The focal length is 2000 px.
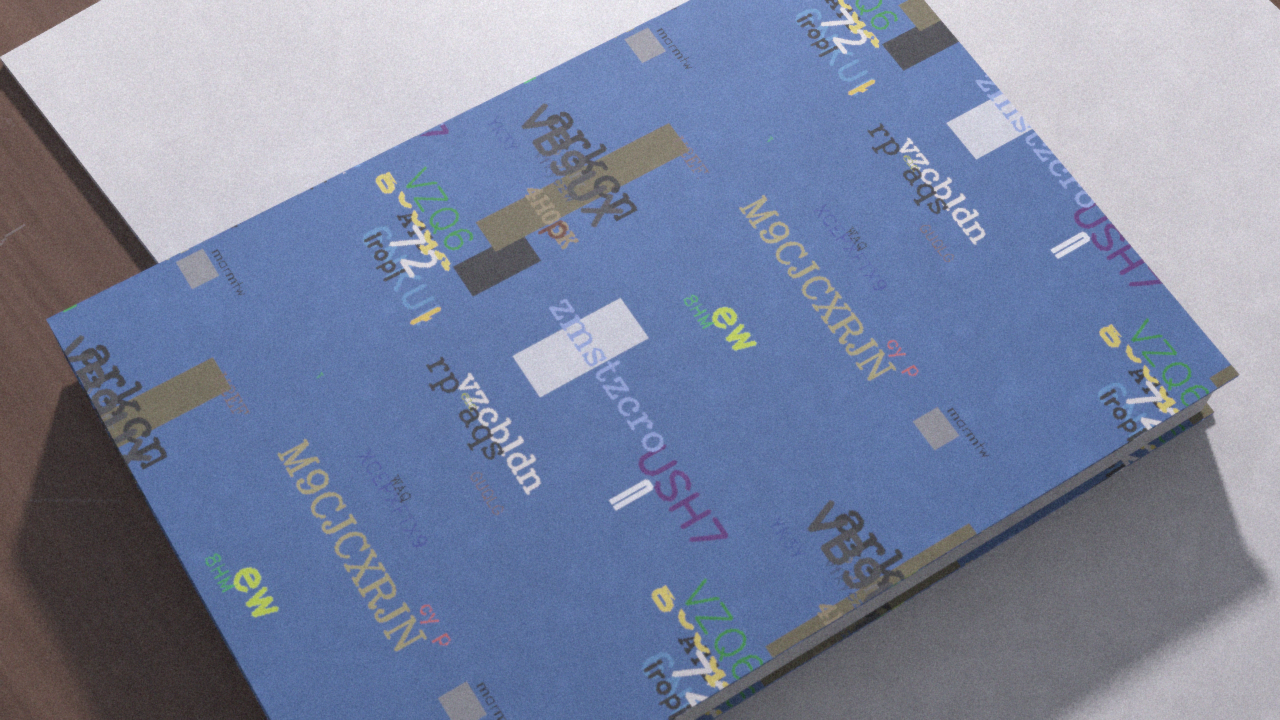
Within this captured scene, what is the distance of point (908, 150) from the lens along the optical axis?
1.249 ft

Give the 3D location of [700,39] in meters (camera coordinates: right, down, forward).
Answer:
(0.012, -0.063, 0.391)

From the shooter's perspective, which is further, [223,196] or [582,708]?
[223,196]

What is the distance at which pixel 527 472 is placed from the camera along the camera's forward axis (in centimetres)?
34.8

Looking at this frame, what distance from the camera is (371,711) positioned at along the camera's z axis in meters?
0.33

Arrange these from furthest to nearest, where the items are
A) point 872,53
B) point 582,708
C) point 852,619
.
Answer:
1. point 872,53
2. point 852,619
3. point 582,708

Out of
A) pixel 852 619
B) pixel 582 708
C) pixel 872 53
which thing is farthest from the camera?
pixel 872 53

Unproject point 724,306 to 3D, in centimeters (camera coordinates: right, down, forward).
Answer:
(1.5, -1.0, 36.4)

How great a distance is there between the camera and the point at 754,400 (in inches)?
14.01

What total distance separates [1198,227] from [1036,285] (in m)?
0.05

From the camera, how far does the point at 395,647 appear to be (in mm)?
333

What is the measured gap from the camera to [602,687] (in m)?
0.33

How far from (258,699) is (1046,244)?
0.17 meters

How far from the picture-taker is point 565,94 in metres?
0.38

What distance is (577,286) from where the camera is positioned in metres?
0.36

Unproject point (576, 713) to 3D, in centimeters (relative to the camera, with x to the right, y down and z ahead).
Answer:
(-1.0, 5.8, 32.9)

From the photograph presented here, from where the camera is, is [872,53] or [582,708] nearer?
[582,708]

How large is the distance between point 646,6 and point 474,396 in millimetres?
105

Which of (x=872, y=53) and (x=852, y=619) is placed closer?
(x=852, y=619)

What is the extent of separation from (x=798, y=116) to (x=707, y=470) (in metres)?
0.08

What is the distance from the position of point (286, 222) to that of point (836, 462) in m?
0.11

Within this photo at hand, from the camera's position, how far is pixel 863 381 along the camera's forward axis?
0.36 m

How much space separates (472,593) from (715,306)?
70 millimetres
